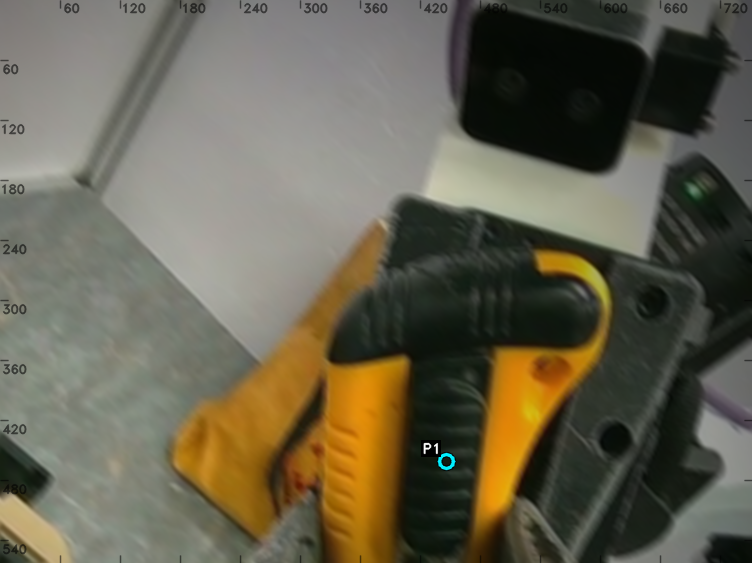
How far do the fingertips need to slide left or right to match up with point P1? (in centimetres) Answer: Approximately 0.5 cm to the right.
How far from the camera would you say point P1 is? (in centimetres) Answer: 12.3 cm.
